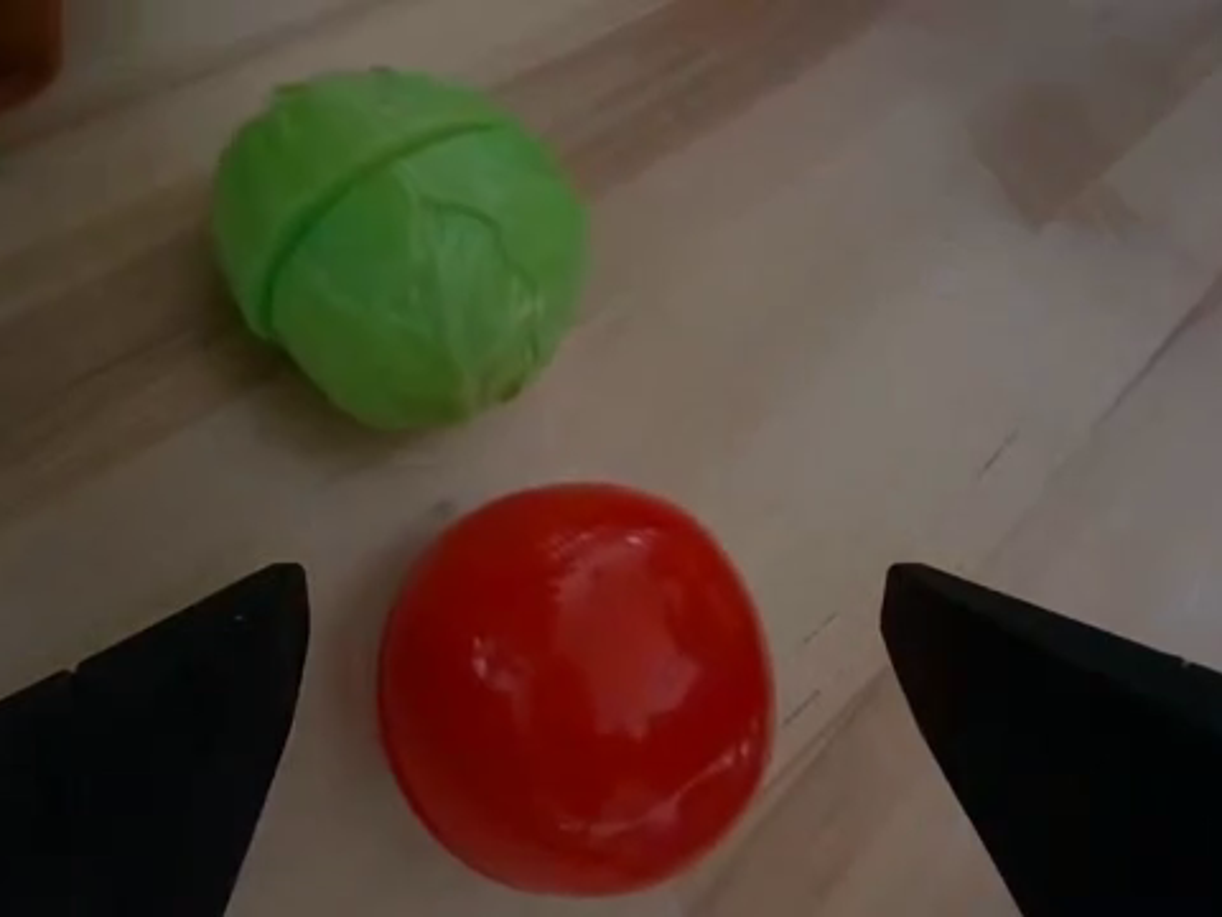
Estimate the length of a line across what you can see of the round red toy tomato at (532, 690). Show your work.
Physical size ≈ 5.2 cm
Edge pixels: (378, 690), (767, 690)
Size in pixels = 767 - 378 = 389 px
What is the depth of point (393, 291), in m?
0.106
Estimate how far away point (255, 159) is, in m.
0.105
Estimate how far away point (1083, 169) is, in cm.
22.5
